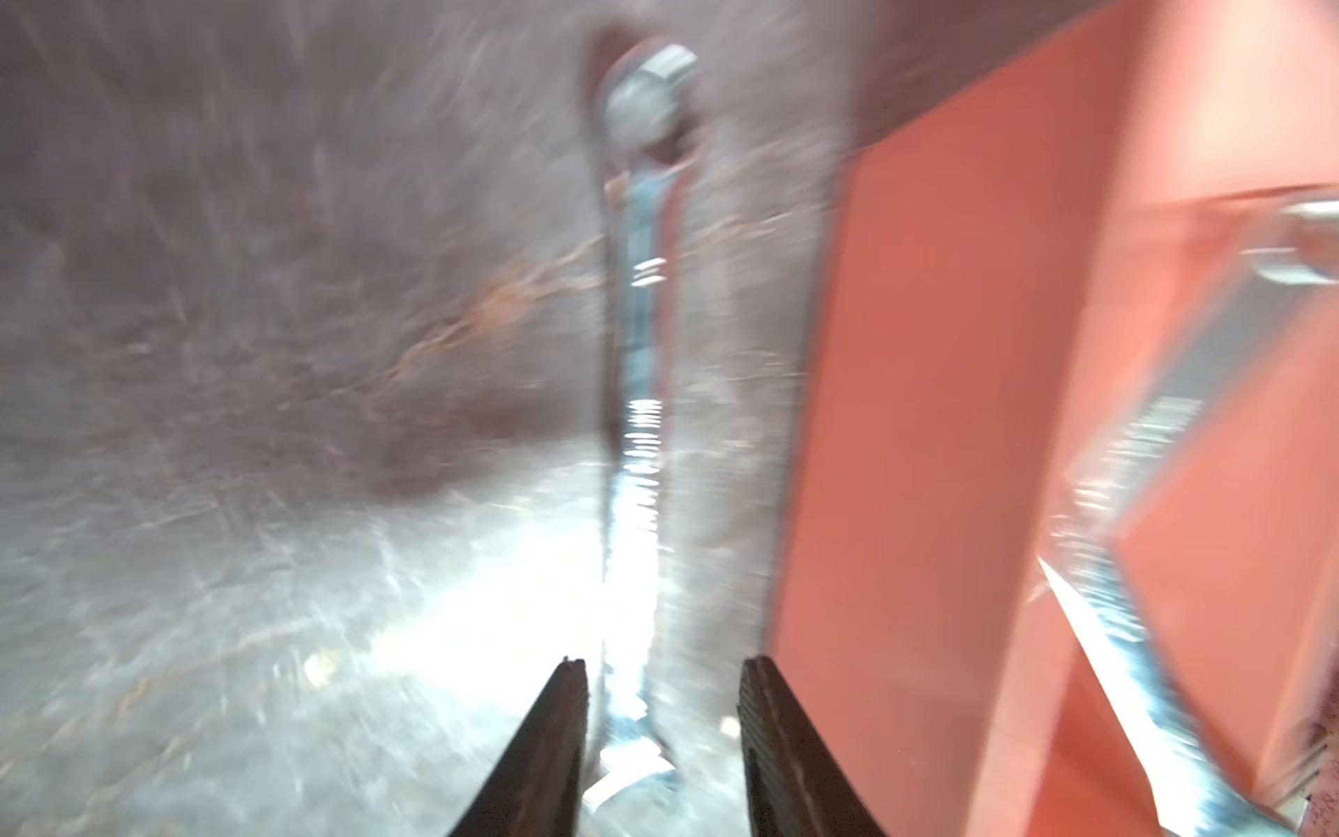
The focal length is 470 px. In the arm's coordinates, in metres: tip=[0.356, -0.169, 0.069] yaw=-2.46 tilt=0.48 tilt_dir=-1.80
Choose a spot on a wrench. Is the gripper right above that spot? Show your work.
Wrench: at (644, 120)
Where the gripper would land: (597, 556)
Offset right in the picture: about 0.017 m
Offset up in the picture: about 0.118 m
Picture right, in the arm's axes = (cos(yaw), sin(yaw)) = (cos(-2.46), sin(-2.46)) = (-0.777, -0.630)
Picture up, in the arm's axes = (-sin(yaw), cos(yaw)) = (0.630, -0.777)
Move = offset right * picture right + offset up * picture up = 0.017 * (-0.777, -0.630) + 0.118 * (0.630, -0.777) = (0.061, -0.102) m
Target = tip + move = (0.356, -0.169) + (0.061, -0.102) = (0.417, -0.271) m
Length of the move = sqrt(0.061^2 + (-0.102)^2) = 0.119 m
Lined up (within 0.02 m)? 0.119 >= 0.02, so no
